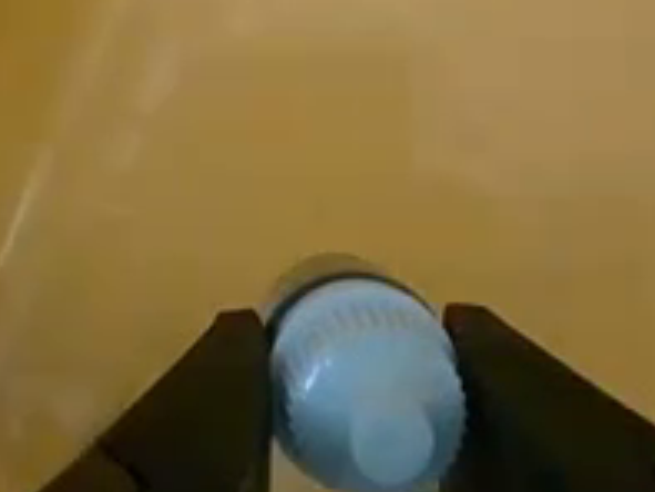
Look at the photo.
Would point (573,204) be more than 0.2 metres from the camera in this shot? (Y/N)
N

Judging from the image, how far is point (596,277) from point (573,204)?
0.011 metres

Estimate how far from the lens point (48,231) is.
0.153 metres

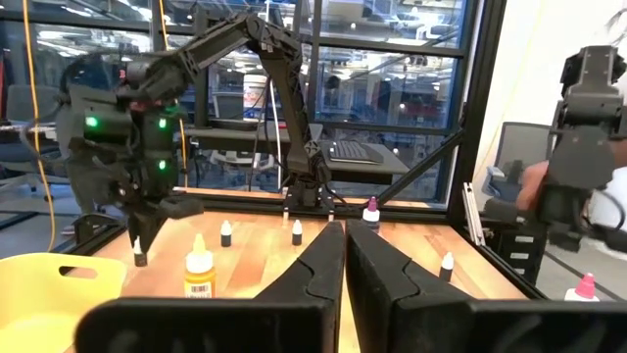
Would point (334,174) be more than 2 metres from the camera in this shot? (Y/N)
N

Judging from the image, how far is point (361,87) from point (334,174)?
2.279 metres

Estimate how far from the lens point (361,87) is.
3.211 metres

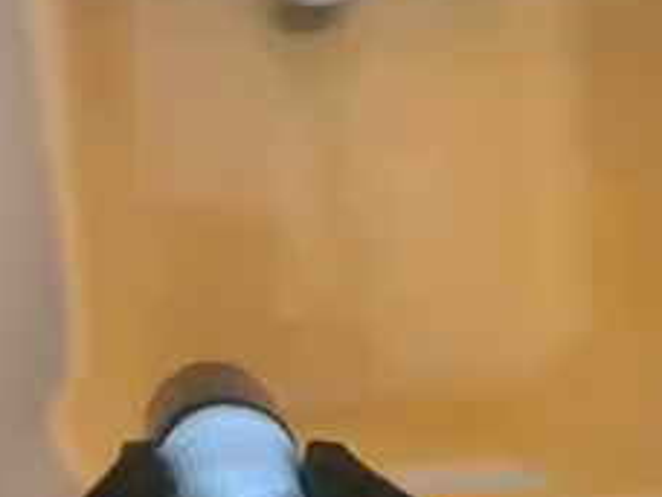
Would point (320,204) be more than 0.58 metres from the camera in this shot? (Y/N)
N

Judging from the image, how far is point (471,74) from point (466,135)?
0.015 metres

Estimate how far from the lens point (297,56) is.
0.249 metres

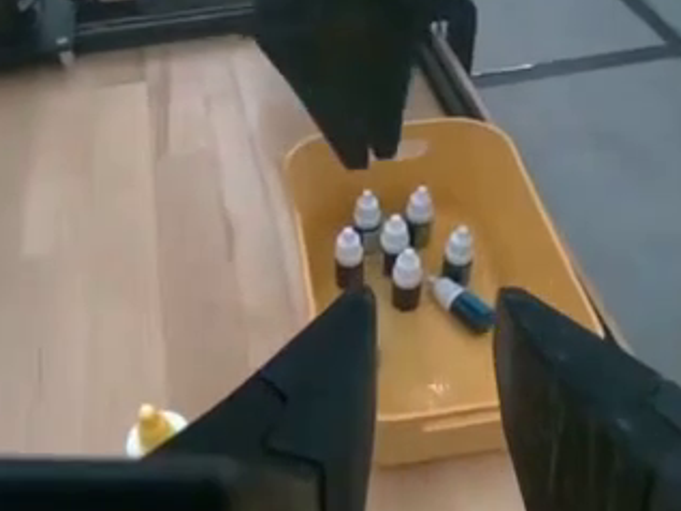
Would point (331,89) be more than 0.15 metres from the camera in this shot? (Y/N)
Y

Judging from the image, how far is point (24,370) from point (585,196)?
1.497 metres

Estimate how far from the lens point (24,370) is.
0.428 metres

